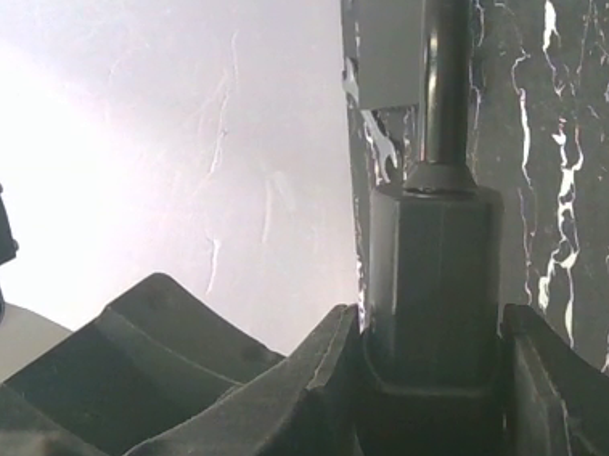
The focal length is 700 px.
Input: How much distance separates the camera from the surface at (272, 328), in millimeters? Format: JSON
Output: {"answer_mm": 785}
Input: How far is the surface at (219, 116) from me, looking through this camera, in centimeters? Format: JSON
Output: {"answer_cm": 79.2}
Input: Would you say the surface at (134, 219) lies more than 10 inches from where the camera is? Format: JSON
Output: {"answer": true}
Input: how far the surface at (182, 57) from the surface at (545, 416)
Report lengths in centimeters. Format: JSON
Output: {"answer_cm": 74.6}
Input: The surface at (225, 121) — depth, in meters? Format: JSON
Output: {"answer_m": 0.793}
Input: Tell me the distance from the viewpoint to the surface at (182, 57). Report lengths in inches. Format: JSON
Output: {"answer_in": 31.0}
